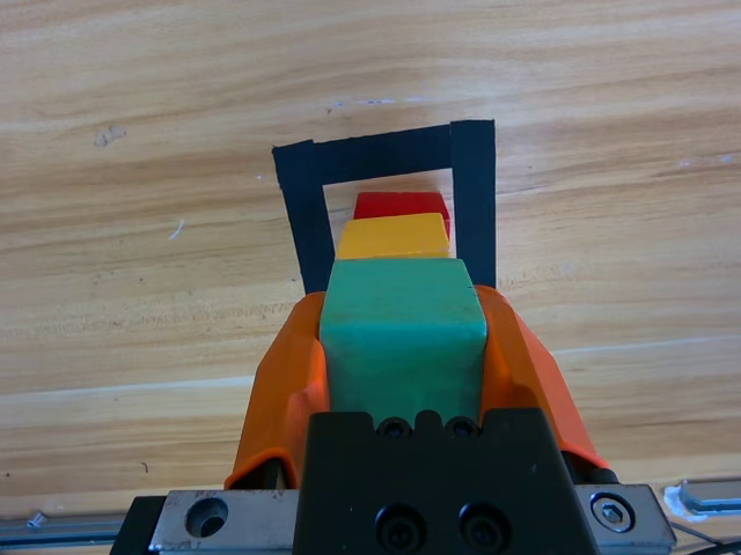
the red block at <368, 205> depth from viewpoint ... 0.209 m.
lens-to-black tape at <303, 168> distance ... 0.217 m.
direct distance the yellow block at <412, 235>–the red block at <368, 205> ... 0.055 m.
